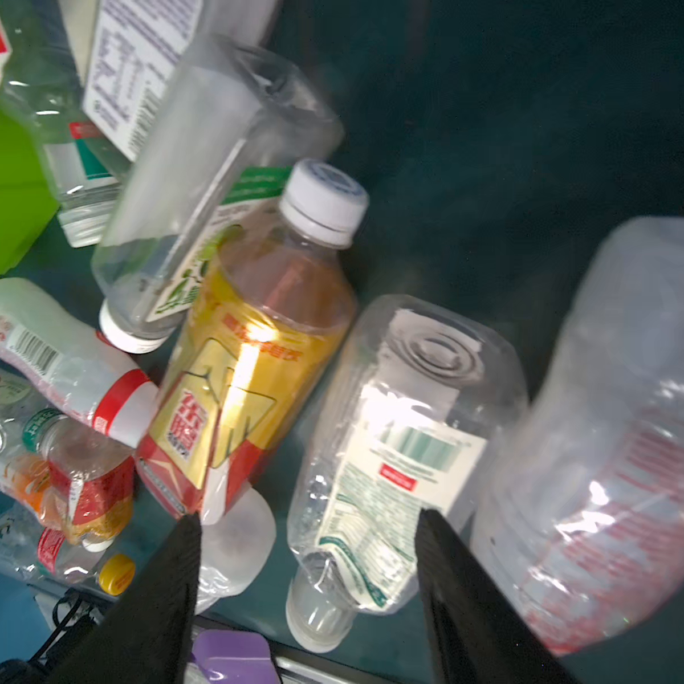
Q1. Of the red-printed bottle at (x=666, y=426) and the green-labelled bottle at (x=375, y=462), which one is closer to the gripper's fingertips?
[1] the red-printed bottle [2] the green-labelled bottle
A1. [2] the green-labelled bottle

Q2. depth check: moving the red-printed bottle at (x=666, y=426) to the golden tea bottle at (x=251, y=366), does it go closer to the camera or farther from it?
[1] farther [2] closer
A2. [1] farther

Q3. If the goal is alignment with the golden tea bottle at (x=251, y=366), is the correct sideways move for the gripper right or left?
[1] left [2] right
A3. [1] left

